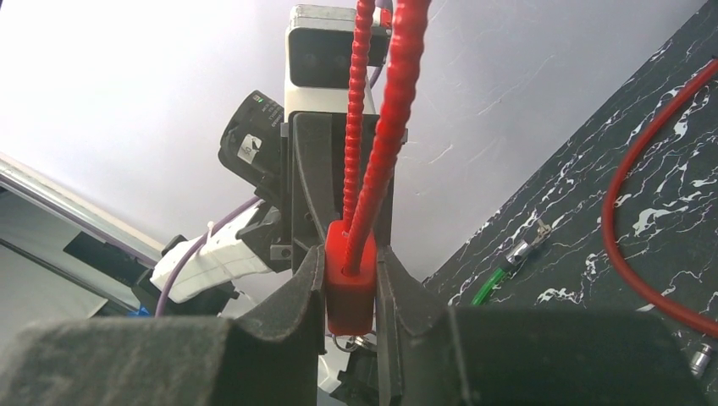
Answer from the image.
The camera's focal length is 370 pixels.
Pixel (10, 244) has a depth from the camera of 104.7 in.
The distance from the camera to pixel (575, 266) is 18.9 in.
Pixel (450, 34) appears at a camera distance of 25.3 in.
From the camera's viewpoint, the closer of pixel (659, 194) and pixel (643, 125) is pixel (659, 194).
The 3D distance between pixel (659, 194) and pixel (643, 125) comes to 5.5 in.
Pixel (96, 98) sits 27.9 in from the camera.
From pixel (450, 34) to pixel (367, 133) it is 20.8 in.
